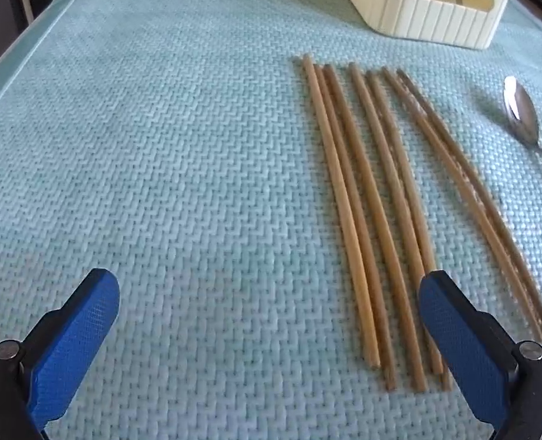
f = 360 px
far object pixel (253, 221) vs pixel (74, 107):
pixel (74, 107)
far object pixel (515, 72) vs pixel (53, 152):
pixel (515, 72)
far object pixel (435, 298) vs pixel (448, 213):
pixel (448, 213)
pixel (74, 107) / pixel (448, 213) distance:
25.8 centimetres
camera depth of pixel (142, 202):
18.5 centimetres
